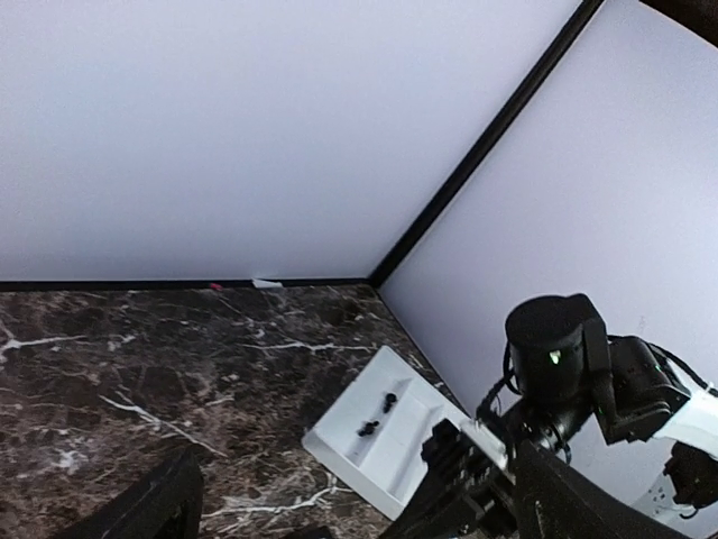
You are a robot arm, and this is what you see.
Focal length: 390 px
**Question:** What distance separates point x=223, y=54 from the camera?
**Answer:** around 15.1 in

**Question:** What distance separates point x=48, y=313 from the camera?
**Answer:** around 15.7 in

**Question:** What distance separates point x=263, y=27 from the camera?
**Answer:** around 15.1 in

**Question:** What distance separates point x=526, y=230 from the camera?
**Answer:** around 29.7 in

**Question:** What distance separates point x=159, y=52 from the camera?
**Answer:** around 13.3 in

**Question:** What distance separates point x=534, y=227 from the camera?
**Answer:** around 29.1 in

